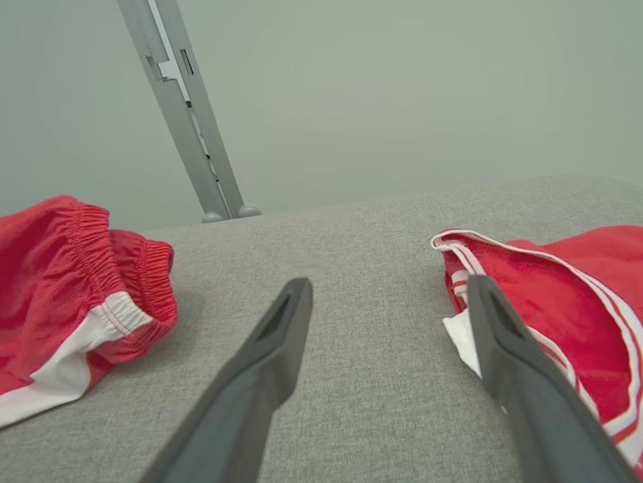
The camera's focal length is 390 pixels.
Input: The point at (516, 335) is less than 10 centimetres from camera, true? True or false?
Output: true
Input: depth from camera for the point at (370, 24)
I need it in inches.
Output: approx. 22.8 inches
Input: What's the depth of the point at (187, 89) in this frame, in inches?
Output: approx. 25.5 inches
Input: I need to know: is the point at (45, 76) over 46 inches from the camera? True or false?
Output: false
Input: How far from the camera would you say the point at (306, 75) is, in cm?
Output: approx. 62.5 centimetres
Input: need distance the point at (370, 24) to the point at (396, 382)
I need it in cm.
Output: approx. 54.6 centimetres
